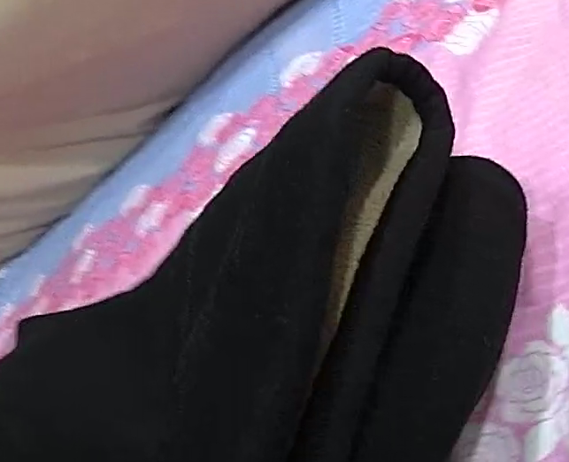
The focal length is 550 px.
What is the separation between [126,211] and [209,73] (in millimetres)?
147

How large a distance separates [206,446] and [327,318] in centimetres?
3.4

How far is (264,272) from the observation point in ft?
0.356

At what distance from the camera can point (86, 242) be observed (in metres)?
0.508

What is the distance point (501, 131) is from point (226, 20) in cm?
28.5

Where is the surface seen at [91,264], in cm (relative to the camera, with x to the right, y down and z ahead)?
(-16.8, 2.5, 45.7)

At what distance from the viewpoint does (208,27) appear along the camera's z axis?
42.0 cm

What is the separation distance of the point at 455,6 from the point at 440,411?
0.252 metres

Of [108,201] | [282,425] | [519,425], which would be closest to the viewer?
[282,425]

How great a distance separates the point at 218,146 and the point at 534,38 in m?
0.244

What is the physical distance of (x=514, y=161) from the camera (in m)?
0.187

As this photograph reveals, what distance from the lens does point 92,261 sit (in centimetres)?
45.7

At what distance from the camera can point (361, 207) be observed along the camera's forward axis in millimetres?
122

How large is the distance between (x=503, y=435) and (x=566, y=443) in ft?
0.059

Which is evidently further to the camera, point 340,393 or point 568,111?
point 568,111

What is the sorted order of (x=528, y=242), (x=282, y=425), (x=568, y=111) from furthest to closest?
(x=568, y=111)
(x=528, y=242)
(x=282, y=425)

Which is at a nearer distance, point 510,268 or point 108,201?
point 510,268

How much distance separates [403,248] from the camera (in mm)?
120

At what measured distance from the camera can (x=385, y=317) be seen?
11.1 centimetres

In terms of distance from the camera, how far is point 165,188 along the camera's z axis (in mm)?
431

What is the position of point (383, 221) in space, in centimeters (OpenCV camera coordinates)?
(2.2, -0.2, 12.2)

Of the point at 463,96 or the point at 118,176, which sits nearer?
the point at 463,96

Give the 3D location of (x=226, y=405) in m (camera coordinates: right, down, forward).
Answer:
(-0.010, 0.031, 0.094)
